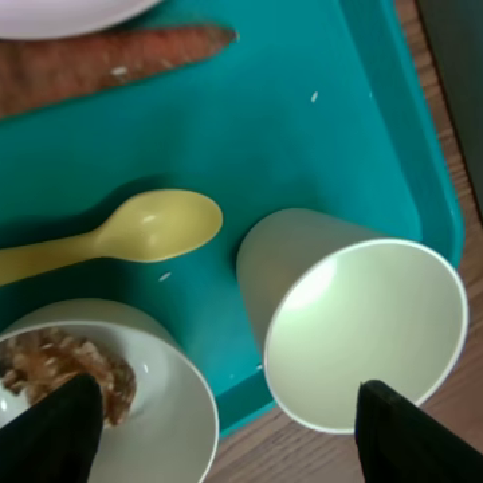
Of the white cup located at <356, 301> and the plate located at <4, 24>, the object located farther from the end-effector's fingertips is the plate.
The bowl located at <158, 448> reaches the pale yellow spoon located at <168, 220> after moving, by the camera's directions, 0.9 centimeters right, 11.5 centimeters up and 2.5 centimeters back.
